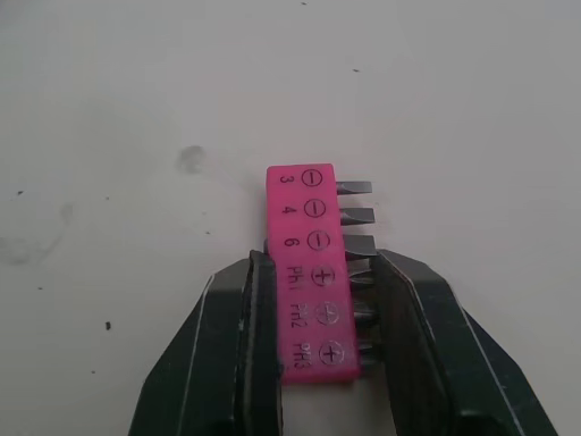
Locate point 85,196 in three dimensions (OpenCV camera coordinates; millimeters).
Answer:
(-51, -5, 112)

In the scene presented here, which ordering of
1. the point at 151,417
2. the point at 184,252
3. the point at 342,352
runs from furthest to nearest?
the point at 184,252 > the point at 342,352 > the point at 151,417

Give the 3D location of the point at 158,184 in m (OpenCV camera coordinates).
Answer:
(-0.033, -0.008, 0.114)

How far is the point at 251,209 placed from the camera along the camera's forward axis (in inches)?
4.35

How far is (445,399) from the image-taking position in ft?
0.19

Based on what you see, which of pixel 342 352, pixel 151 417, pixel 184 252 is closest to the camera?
pixel 151 417

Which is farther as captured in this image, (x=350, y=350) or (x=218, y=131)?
(x=218, y=131)

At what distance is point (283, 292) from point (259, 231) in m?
0.02

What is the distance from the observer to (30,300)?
9.8 centimetres

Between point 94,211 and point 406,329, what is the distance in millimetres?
79

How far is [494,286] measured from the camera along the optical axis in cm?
9.9

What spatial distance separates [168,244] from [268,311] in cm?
4.0

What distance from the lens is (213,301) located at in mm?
75

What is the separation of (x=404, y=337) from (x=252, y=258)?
0.04 metres

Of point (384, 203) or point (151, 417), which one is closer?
point (151, 417)

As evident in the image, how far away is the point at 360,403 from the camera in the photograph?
0.290 feet

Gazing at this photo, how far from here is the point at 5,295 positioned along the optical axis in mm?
99

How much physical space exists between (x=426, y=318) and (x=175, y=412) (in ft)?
0.13

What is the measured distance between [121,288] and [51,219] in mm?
27

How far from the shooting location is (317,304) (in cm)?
8.8

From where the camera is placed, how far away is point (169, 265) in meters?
0.10

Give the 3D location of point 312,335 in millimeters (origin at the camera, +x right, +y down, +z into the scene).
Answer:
(4, 22, 85)

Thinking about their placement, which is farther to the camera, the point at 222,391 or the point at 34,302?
the point at 34,302
